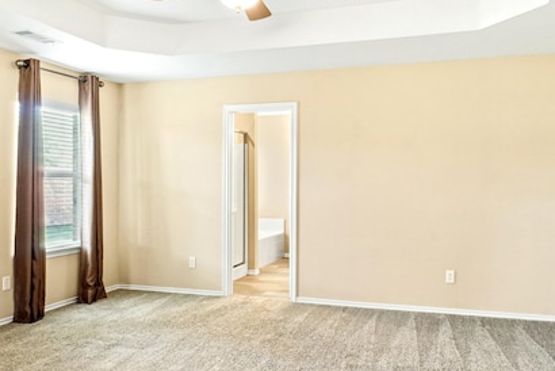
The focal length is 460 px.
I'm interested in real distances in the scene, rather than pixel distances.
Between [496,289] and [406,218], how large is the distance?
3.51ft

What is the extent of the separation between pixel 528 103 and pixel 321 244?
248 cm

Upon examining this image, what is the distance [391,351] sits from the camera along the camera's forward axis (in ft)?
11.4

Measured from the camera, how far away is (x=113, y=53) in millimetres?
4386

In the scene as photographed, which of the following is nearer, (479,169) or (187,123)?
(479,169)

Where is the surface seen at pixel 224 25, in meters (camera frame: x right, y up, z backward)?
(-0.50, 1.52, -4.36)

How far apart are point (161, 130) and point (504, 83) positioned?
3.80 m

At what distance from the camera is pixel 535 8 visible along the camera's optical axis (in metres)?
3.10

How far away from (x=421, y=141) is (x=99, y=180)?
349 cm

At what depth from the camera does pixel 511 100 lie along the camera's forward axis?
4274mm

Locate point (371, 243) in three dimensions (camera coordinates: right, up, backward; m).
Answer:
(0.98, -0.60, -4.71)

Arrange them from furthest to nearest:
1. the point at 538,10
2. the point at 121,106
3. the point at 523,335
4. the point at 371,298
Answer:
the point at 121,106, the point at 371,298, the point at 523,335, the point at 538,10

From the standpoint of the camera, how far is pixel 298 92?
4994 millimetres

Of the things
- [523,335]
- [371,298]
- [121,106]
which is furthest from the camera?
[121,106]

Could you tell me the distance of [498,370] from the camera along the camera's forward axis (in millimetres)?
3087

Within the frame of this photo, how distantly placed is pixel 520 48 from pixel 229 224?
348 cm

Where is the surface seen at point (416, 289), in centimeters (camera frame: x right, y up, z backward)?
(141, -105, -456)

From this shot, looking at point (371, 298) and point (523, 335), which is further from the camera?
point (371, 298)

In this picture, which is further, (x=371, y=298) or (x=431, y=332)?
(x=371, y=298)

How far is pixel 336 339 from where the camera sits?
12.4ft

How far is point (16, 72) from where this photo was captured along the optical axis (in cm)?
442

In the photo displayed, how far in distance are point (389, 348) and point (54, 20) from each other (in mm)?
3706

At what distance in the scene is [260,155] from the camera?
27.7 ft
